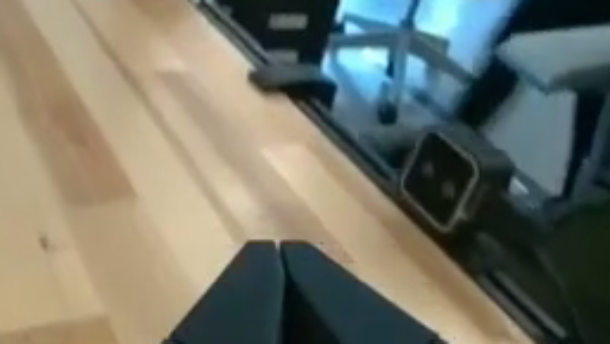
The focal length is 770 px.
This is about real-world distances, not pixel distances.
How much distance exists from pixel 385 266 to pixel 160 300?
12.2 cm

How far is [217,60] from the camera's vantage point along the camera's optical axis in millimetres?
565

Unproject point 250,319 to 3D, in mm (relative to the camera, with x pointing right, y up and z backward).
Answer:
(-6, -15, -80)

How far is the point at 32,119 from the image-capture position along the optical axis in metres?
0.43

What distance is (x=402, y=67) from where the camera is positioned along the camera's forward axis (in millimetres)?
2763

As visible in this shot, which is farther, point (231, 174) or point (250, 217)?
point (231, 174)

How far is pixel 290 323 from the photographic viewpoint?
86 millimetres

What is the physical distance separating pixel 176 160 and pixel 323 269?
349 millimetres

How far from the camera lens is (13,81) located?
465 millimetres

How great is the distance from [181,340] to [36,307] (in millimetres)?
262

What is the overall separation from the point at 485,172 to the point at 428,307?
0.246 ft

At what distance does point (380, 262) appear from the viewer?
1.321ft

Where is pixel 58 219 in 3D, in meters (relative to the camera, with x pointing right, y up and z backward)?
(-0.121, -0.023, -0.364)

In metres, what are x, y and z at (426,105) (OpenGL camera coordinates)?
(0.406, 0.230, -2.705)

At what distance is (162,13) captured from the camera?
24.38 inches

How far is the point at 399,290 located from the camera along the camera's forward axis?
38.5cm

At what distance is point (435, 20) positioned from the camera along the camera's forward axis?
329.6 cm

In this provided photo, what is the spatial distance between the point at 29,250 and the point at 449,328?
198 mm

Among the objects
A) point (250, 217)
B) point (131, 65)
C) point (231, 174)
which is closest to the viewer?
point (250, 217)

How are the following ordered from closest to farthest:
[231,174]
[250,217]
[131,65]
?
[250,217] < [231,174] < [131,65]

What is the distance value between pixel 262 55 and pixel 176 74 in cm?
8.0

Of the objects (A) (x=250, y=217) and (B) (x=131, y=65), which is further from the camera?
(B) (x=131, y=65)
